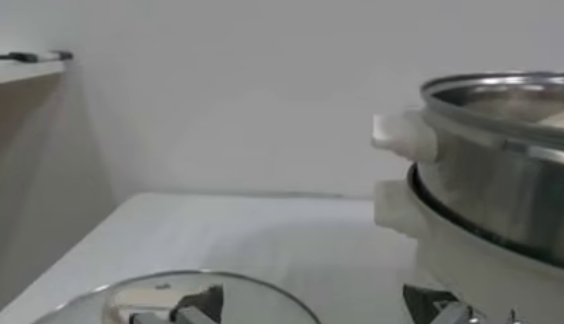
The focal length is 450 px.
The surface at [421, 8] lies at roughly 24 in from the camera.
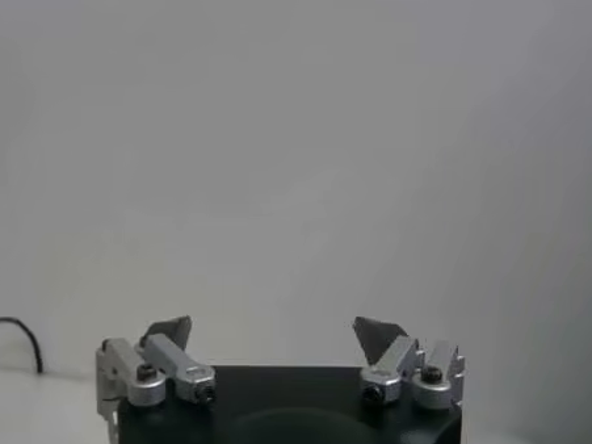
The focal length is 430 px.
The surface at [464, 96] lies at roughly 19 in from the camera.
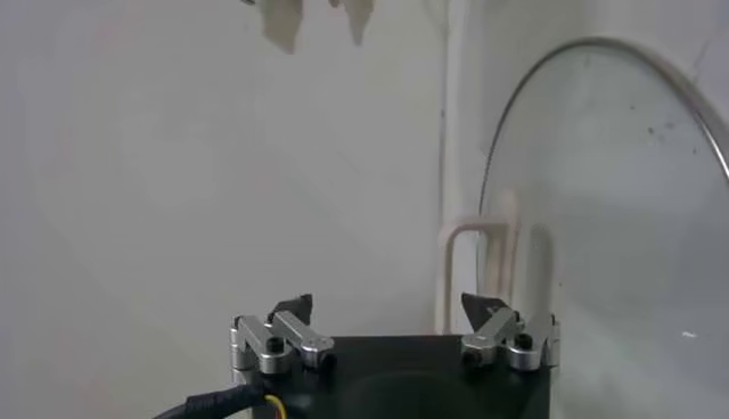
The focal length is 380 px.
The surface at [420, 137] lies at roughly 24 in from the camera.
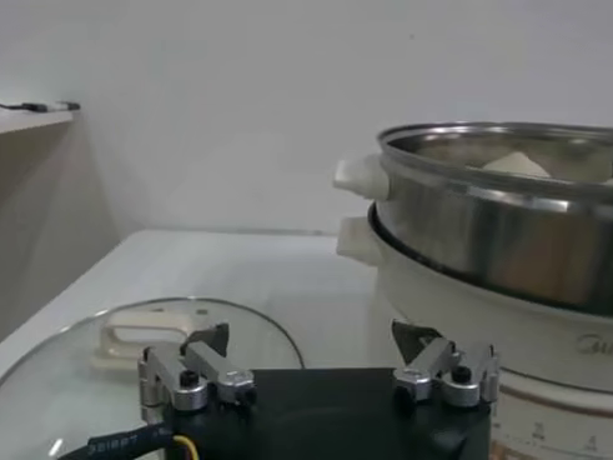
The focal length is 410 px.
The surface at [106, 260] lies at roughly 24 in from the camera.
